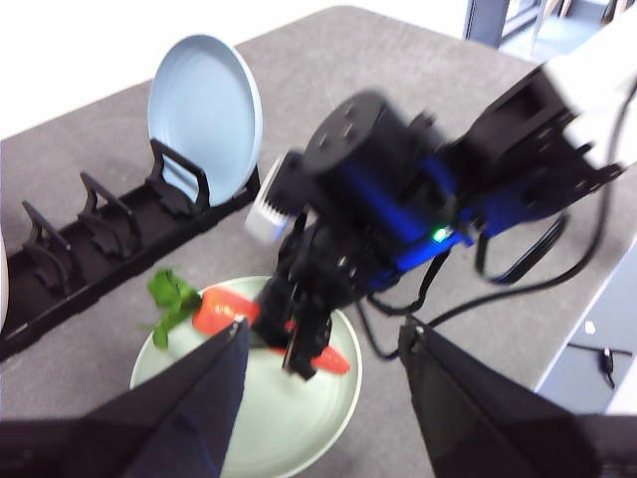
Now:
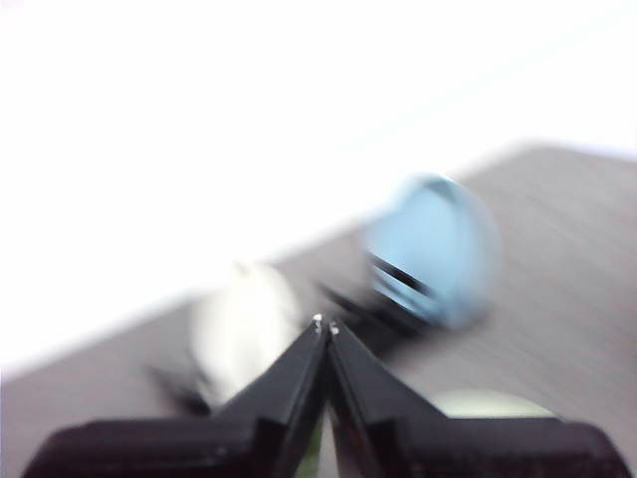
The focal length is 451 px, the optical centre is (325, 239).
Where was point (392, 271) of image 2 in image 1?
[169, 153]
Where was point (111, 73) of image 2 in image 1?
out of view
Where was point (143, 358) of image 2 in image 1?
out of view
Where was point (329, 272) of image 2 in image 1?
[106, 154]
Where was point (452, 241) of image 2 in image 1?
[233, 118]
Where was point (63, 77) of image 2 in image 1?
out of view
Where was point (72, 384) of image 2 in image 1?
out of view
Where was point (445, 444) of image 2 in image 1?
on the gripper
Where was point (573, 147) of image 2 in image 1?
[381, 19]
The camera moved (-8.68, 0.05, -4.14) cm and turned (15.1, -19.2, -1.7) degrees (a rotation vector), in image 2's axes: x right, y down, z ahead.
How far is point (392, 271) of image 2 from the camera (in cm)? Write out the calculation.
Match in image 1: (169, 153)
Lens distortion: small
Corrected for the turn = (169, 153) rotated by (-15.1, 19.2, 1.7) degrees = (328, 273)
Disparity in x = 328 - 392 = -64 px
Pixels from centre = 328 - 325 = 3 px
Depth = (focal length × move right - pixels from centre × move ahead) / disparity = (451 × (-8.68) - 3 × (-4.14)) / (-64) = (-3914.68 - (-12.42)) / (-64) = -3902.26 / (-64) = 61.0 cm
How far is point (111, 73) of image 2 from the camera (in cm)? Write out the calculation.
Match in image 1: out of view, so can't triangulate
Estimated depth ≈ 67.3 cm
